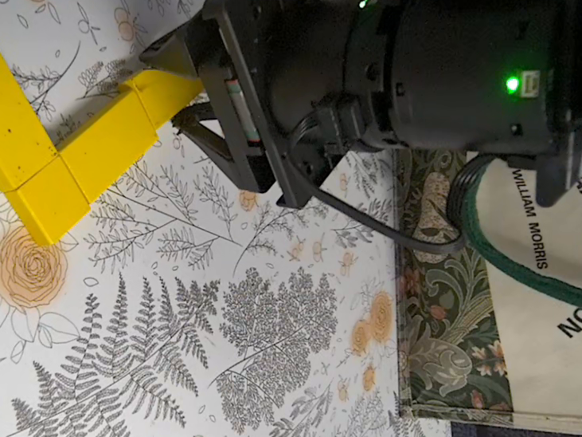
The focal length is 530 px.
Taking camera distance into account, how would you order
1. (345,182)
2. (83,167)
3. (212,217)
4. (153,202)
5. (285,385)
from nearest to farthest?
(83,167) < (153,202) < (212,217) < (285,385) < (345,182)

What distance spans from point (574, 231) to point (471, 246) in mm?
71

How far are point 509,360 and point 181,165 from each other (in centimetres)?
34.2

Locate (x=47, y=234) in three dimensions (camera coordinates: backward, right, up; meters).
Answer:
(-0.235, -0.114, -0.006)

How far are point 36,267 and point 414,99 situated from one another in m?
0.179

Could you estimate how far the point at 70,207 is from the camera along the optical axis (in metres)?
0.246

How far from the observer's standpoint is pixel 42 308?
0.805 feet

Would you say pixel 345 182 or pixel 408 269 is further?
pixel 408 269

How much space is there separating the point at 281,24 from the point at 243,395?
0.757 ft

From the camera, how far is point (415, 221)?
0.557 meters

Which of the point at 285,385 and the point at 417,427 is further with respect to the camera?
the point at 417,427

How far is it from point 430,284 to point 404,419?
132 mm

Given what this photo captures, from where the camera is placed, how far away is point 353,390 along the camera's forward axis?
0.491m

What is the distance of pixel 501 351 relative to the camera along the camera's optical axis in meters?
0.518

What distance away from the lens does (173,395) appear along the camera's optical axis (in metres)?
0.316

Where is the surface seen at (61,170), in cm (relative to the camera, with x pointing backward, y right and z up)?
(-24.3, -11.0, 2.2)

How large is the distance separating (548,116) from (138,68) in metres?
0.210

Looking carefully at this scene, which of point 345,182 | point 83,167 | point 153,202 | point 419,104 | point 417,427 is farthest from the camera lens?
point 417,427

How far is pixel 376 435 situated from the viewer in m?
0.522

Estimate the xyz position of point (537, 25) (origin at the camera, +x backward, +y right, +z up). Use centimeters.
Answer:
(-17.7, 6.5, 5.0)

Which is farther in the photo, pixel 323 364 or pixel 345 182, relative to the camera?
pixel 345 182

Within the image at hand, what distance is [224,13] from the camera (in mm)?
220

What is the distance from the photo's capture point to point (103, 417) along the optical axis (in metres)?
0.271
